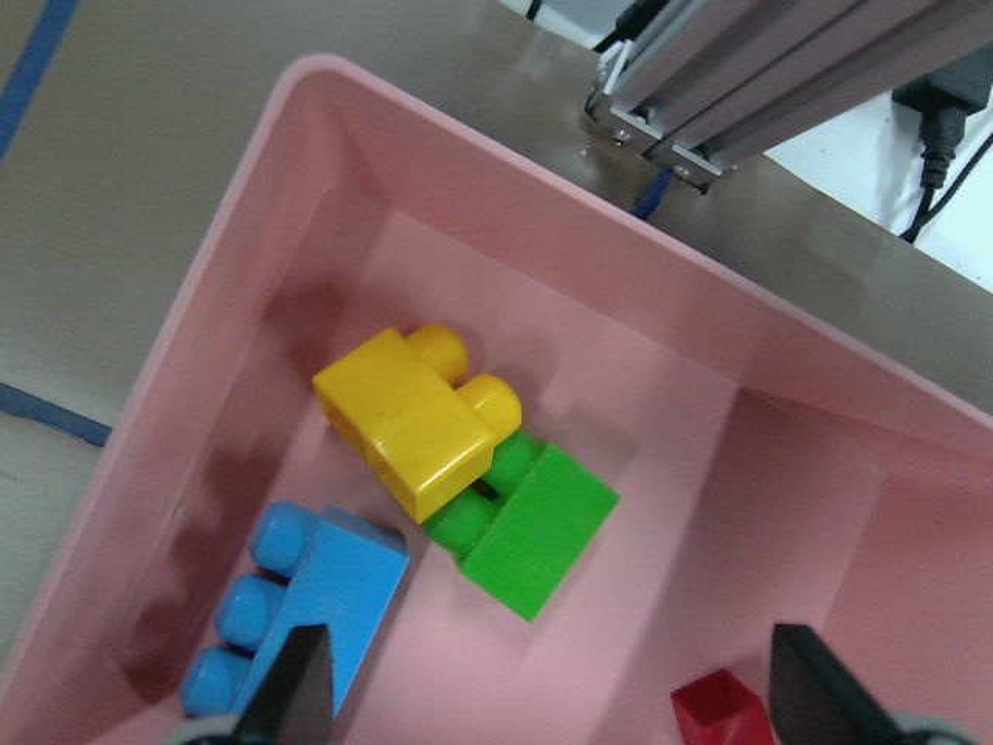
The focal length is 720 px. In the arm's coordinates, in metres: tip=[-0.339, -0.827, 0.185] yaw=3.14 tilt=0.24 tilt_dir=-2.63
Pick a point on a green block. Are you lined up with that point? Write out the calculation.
Green block: pixel (518, 539)
Where the gripper would land: (463, 517)
Offset right in the picture ≈ 0.022 m
Offset up in the picture ≈ -0.009 m
Picture right, in the arm's axes = (cos(yaw), sin(yaw)) = (cos(3.14), sin(3.14)) = (-1.000, 0.002)
Picture up, in the arm's axes = (-sin(yaw), cos(yaw)) = (-0.002, -1.000)
Move = offset right × picture right + offset up × picture up = 0.022 × (-1.000, 0.002) + (-0.009) × (-0.002, -1.000) = (-0.022, 0.009) m
Goal = tip + move = (-0.339, -0.827) + (-0.022, 0.009) = (-0.361, -0.818) m
Distance to move = √((-0.022)² + 0.009²) = 0.024 m
Lined up (within 0.02 m)? 0.024 ≥ 0.02, so no
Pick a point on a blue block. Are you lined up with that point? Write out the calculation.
Blue block: pixel (343, 565)
Where the gripper would land: (463, 517)
Offset right in the picture ≈ -0.048 m
Offset up in the picture ≈ -0.015 m
Picture right, in the arm's axes = (cos(yaw), sin(yaw)) = (cos(3.14), sin(3.14)) = (-1.000, 0.002)
Picture up, in the arm's axes = (-sin(yaw), cos(yaw)) = (-0.002, -1.000)
Move = offset right × picture right + offset up × picture up = -0.048 × (-1.000, 0.002) + (-0.015) × (-0.002, -1.000) = (0.048, 0.015) m
Goal = tip + move = (-0.339, -0.827) + (0.048, 0.015) = (-0.291, -0.812) m
Distance to move = √(0.048² + 0.015²) = 0.050 m
Lined up (within 0.02 m)? 0.050 ≥ 0.02, so no
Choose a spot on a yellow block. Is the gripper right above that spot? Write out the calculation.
Yellow block: pixel (429, 435)
Where the gripper would land: (463, 517)
Offset right in the picture ≈ -0.015 m
Offset up in the picture ≈ 0.036 m
Picture right, in the arm's axes = (cos(yaw), sin(yaw)) = (cos(3.14), sin(3.14)) = (-1.000, 0.002)
Picture up, in the arm's axes = (-sin(yaw), cos(yaw)) = (-0.002, -1.000)
Move = offset right × picture right + offset up × picture up = -0.015 × (-1.000, 0.002) + 0.036 × (-0.002, -1.000) = (0.015, -0.036) m
Goal = tip + move = (-0.339, -0.827) + (0.015, -0.036) = (-0.324, -0.863) m
Distance to move = √(0.015² + (-0.036)²) = 0.039 m
Lined up (within 0.02 m)? 0.039 ≥ 0.02, so no
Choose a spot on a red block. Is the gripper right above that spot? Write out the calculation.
Red block: pixel (719, 713)
Where the gripper would land: (463, 517)
Offset right in the picture ≈ 0.119 m
Offset up in the picture ≈ -0.099 m
Picture right, in the arm's axes = (cos(yaw), sin(yaw)) = (cos(3.14), sin(3.14)) = (-1.000, 0.002)
Picture up, in the arm's axes = (-sin(yaw), cos(yaw)) = (-0.002, -1.000)
Move = offset right × picture right + offset up × picture up = 0.119 × (-1.000, 0.002) + (-0.099) × (-0.002, -1.000) = (-0.119, 0.099) m
Goal = tip + move = (-0.339, -0.827) + (-0.119, 0.099) = (-0.458, -0.728) m
Distance to move = √((-0.119)² + 0.099²) = 0.155 m
Lined up (within 0.02 m)? 0.155 ≥ 0.02, so no
